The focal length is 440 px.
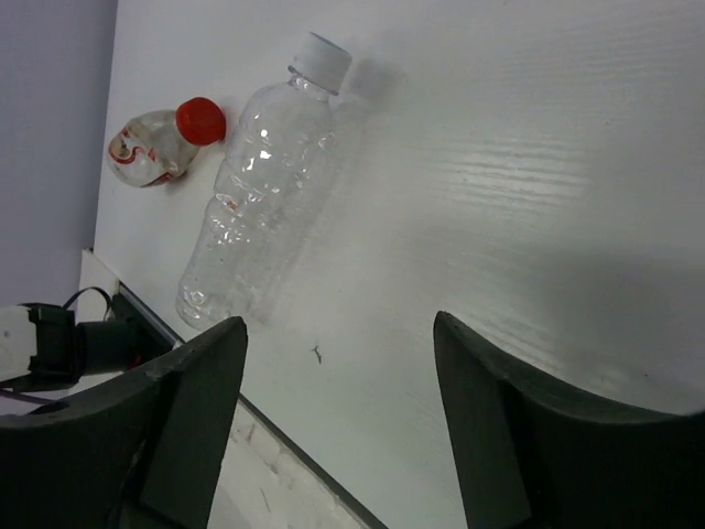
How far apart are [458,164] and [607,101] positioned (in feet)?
0.22

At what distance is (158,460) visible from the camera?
8.2cm

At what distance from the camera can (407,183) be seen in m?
0.24

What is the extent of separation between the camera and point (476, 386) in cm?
9.7

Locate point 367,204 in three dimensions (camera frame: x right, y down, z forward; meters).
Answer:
(0.008, -0.038, 0.260)

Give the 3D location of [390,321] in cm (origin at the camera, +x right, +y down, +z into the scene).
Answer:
(2.0, 3.0, 24.6)

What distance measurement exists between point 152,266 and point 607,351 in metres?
0.48

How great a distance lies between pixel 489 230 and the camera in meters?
0.20

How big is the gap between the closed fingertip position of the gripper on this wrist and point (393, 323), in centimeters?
9.9

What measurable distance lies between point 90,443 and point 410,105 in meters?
0.22

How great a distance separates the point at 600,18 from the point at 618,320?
119mm

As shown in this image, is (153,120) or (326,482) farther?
(153,120)

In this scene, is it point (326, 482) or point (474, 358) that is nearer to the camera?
point (474, 358)

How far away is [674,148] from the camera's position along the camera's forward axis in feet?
0.50

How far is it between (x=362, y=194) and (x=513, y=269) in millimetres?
105

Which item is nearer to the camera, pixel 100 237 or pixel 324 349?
pixel 324 349

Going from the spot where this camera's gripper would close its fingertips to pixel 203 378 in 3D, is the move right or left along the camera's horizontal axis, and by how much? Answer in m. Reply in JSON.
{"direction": "left", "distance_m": 0.032}

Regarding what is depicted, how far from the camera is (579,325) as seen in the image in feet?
0.57

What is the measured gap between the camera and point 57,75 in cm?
63.2

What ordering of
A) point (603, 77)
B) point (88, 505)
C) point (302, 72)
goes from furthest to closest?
point (302, 72) > point (603, 77) > point (88, 505)

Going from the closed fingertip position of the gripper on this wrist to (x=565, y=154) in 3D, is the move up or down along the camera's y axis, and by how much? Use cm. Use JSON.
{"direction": "up", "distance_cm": 6.6}

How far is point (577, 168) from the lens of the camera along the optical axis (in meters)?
0.18

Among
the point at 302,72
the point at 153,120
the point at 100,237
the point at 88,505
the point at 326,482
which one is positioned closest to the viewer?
the point at 88,505

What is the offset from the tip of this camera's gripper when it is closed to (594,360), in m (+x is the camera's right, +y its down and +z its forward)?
(0.100, 0.017, 0.021)

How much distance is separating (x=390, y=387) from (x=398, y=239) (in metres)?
0.08

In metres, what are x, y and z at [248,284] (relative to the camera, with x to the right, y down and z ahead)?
(-0.078, 0.013, 0.320)

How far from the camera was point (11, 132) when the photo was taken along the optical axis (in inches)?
24.20
